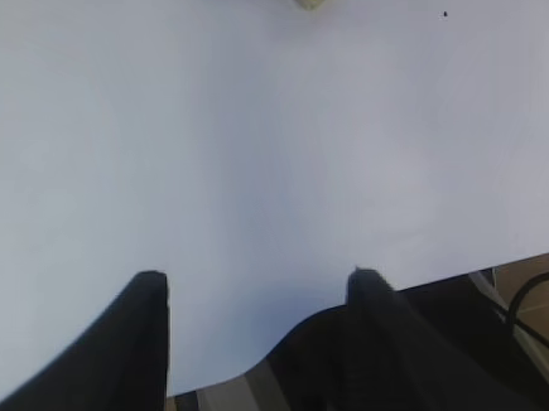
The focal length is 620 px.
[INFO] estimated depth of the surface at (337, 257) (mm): 346
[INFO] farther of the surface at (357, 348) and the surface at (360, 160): surface at (360, 160)
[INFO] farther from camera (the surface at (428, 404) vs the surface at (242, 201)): surface at (242, 201)
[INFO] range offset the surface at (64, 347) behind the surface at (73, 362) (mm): 236
